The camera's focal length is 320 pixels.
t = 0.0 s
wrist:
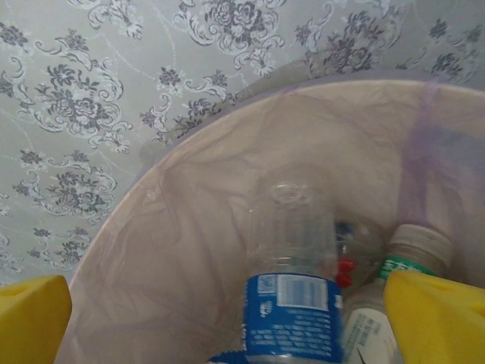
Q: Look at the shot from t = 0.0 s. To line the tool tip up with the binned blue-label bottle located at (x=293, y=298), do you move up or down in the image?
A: down
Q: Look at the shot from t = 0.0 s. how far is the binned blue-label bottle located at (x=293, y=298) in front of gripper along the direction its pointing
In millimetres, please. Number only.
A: 70
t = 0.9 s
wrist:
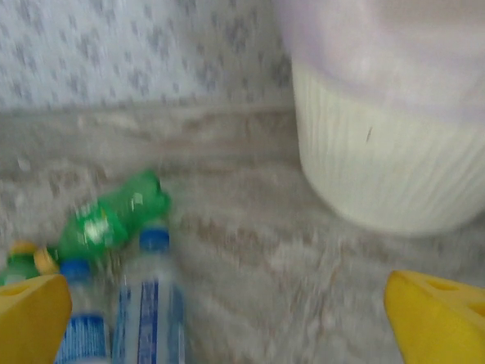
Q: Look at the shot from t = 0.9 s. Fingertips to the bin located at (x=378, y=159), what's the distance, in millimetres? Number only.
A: 195
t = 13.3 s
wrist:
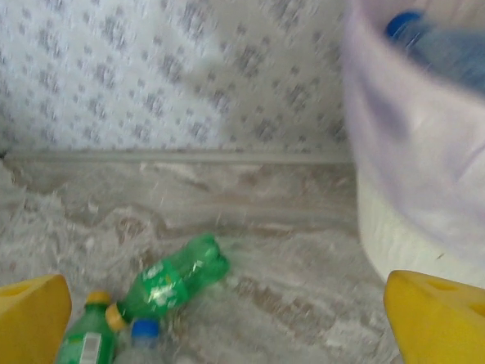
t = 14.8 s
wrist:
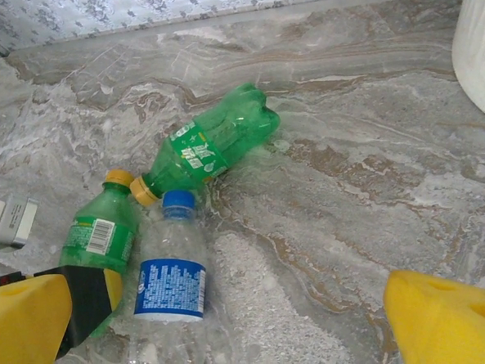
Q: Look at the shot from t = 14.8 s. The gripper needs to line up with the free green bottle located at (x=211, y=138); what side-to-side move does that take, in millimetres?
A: left by 12
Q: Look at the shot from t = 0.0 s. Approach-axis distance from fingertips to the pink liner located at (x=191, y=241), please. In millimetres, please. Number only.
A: 137
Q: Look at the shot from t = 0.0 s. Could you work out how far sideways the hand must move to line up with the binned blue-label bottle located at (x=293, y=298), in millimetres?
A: right by 41
